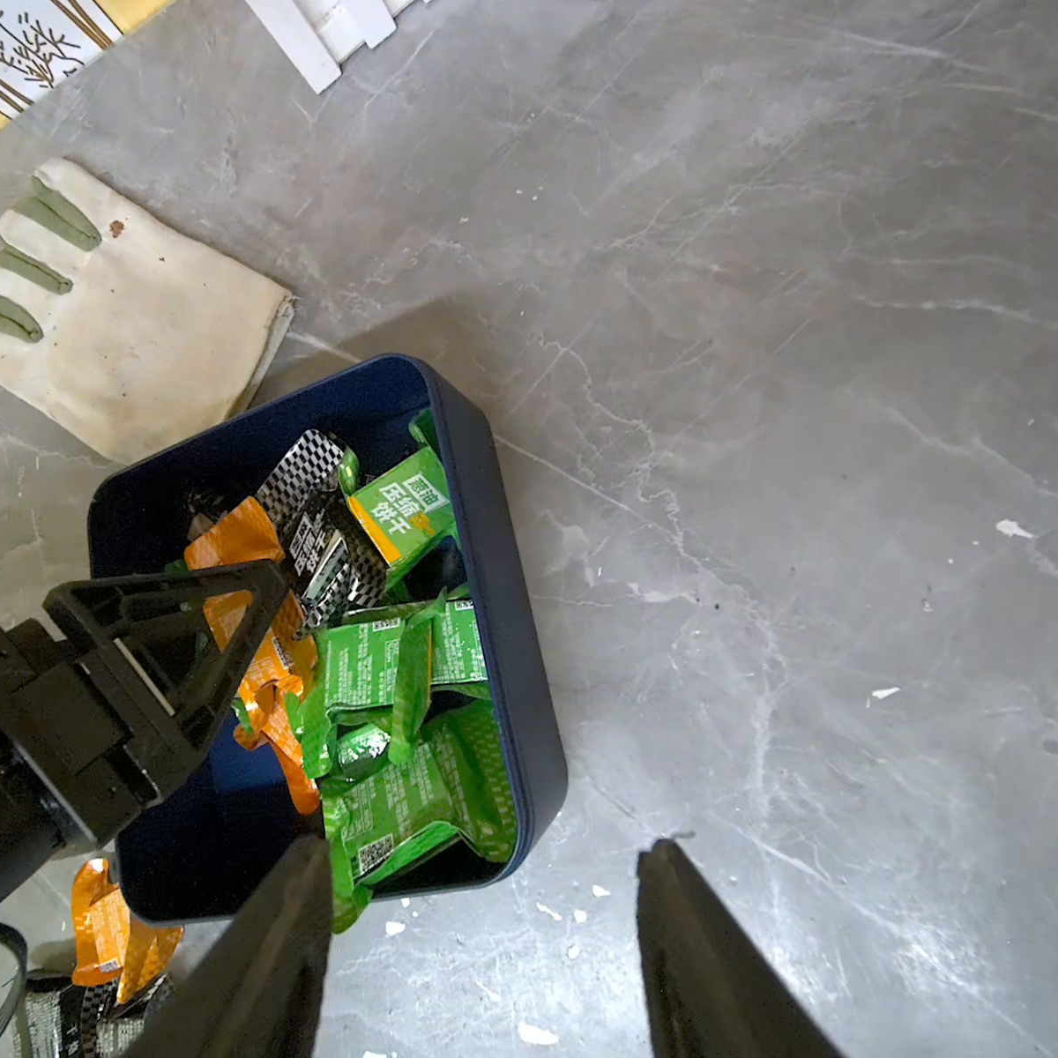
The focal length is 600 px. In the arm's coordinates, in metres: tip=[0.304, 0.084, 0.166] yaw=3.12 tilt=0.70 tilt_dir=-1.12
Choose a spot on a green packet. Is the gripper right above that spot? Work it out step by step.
Green packet: pixel (441, 799)
Going straight down, the gripper lands at: (613, 721)
Offset right in the image ≈ -0.057 m
Offset up in the image ≈ -0.023 m
Image right, in the arm's axes = (cos(yaw), sin(yaw)) = (cos(3.12), sin(3.12)) = (-1.000, 0.022)
Image up, in the arm's axes = (-sin(yaw), cos(yaw)) = (-0.022, -1.000)
Move = offset right × image right + offset up × image up = -0.057 × (-1.000, 0.022) + (-0.023) × (-0.022, -1.000) = (0.058, 0.022) m
Target = tip + move = (0.304, 0.084) + (0.058, 0.022) = (0.362, 0.106) m
Distance to move = √(0.058² + 0.022²) = 0.062 m
Lined up (within 0.02 m)? 0.062 ≥ 0.02, so no
